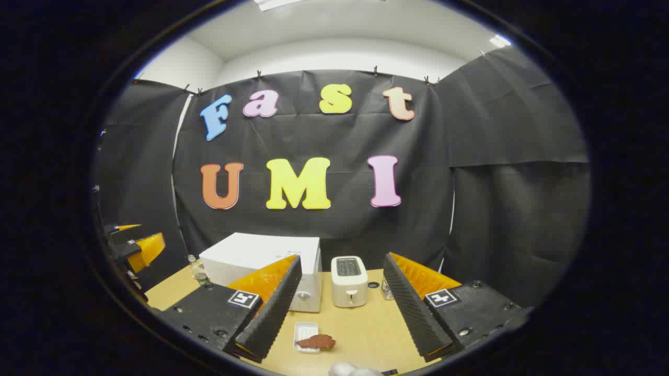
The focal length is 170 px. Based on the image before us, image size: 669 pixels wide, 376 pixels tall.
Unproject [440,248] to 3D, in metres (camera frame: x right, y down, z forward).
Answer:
(0.648, 0.399, 0.837)

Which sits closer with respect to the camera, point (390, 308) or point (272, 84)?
point (390, 308)

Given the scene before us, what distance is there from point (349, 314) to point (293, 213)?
62.4cm

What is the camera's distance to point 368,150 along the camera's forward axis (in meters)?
0.88

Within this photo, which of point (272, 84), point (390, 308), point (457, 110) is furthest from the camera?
point (272, 84)

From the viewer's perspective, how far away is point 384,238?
857mm

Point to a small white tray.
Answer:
(305, 330)

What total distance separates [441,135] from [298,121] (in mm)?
885

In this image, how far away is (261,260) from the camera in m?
0.44

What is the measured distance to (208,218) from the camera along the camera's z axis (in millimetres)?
777

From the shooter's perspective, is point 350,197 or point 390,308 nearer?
point 390,308

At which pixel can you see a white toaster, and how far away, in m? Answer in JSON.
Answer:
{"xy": [349, 281], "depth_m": 0.463}

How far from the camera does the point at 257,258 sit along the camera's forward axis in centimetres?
44.9

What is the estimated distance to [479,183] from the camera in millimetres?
612

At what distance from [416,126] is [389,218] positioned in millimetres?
642

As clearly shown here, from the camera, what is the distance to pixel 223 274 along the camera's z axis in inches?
15.14

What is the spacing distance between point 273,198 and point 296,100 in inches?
26.60

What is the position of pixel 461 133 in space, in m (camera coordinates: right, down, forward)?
(0.714, -0.382, 0.701)

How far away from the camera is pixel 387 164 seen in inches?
33.65
